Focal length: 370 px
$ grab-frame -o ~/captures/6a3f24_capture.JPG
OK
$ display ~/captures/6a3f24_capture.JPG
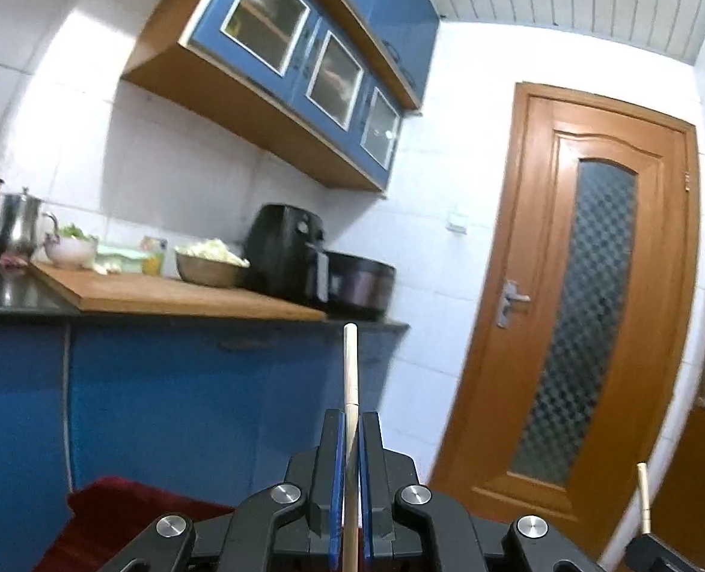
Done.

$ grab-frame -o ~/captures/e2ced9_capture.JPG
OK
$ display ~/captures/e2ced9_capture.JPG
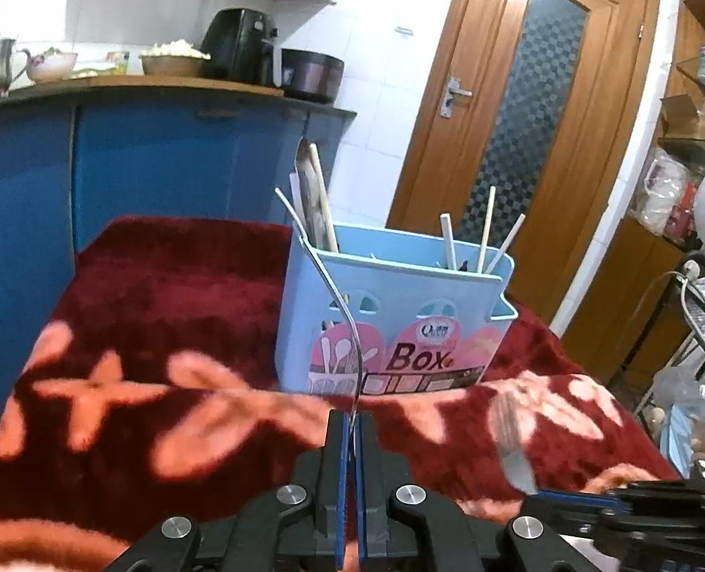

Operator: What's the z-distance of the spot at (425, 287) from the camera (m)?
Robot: 0.24 m.
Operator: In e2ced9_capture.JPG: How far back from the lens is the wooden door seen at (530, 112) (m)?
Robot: 1.26 m.
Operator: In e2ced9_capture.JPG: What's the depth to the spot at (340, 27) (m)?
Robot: 1.33 m.
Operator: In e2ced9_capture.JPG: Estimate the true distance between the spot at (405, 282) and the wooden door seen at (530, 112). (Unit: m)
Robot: 1.43 m.
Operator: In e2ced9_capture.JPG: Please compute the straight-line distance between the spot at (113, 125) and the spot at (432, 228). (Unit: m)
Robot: 1.31 m.
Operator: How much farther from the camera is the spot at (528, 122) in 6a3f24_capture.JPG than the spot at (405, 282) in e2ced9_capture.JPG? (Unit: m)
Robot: 1.10 m.
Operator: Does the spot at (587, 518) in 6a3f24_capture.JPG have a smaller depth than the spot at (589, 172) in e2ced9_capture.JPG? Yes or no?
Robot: Yes.
